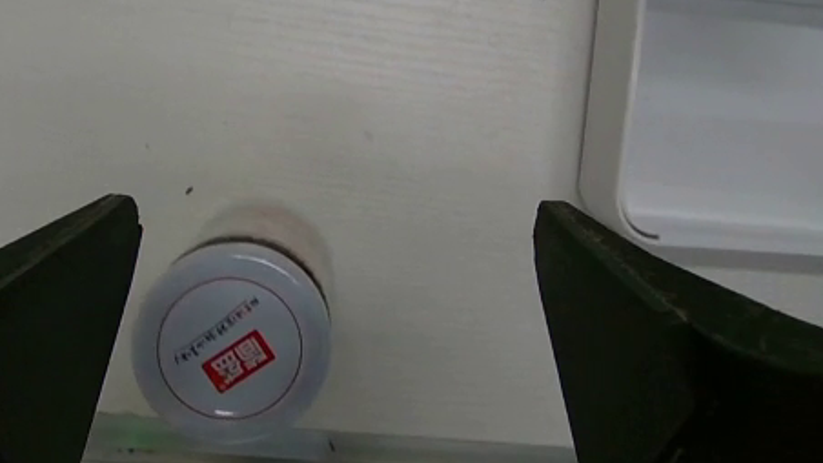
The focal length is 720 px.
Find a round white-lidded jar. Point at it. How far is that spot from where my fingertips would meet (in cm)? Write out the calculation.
Where the fingertips would meet: pixel (331, 215), depth: about 14.9 cm
Round white-lidded jar: pixel (232, 329), depth: about 21.6 cm
Ahead = object depth - fingertip depth = 21.6 - 14.9 = 6.7 cm
Right of the fingertips: about -3.3 cm
Down from the fingertips: about 4.2 cm
Distance = sqrt(ahead^2 + right^2 + down^2) = sqrt(6.7^2 + (-3.3)^2 + 4.2^2) = 8.6 cm
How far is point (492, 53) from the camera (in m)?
0.314
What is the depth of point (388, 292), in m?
0.316
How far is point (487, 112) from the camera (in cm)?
31.5
